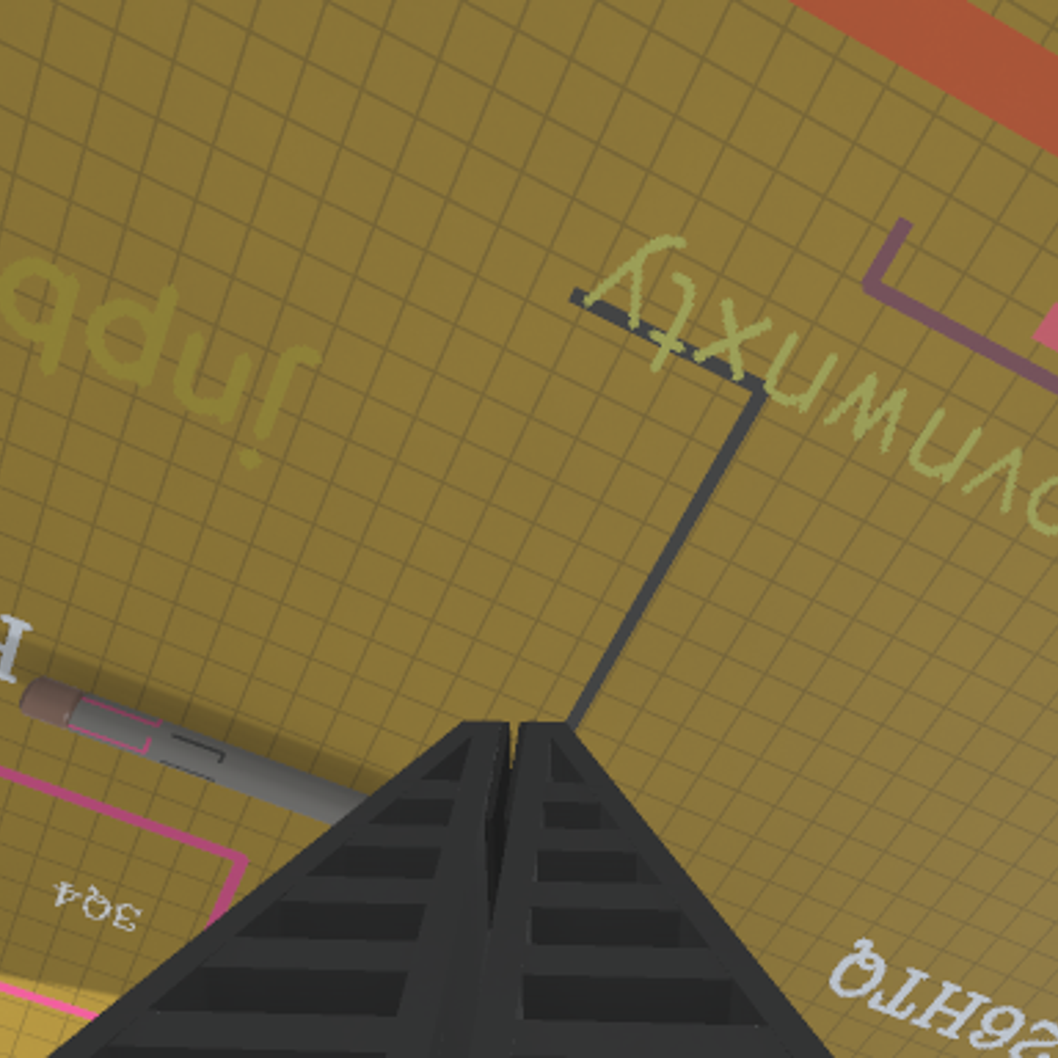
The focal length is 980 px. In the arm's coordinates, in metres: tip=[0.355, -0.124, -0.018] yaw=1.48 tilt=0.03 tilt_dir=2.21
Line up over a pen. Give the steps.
Pen: at (185, 750)
Spot straight below the gripper: (546, 531)
Offset right in the image ≈ -0.067 m
Offset up in the image ≈ -0.041 m
Image right, in the arm's axes = (cos(yaw), sin(yaw)) = (cos(1.48), sin(1.48)) = (0.091, 0.996)
Image up, in the arm's axes = (-sin(yaw), cos(yaw)) = (-0.996, 0.091)
Move = offset right · image right + offset up · image up = -0.067 · (0.091, 0.996) + (-0.041) · (-0.996, 0.091) = (0.035, -0.070) m
New position = tip + move = (0.355, -0.124) + (0.035, -0.070) = (0.390, -0.194) m
Distance to move = √(0.035² + (-0.070)²) = 0.078 m
Already lined up (within 0.02 m)? 0.078 ≥ 0.02, so no
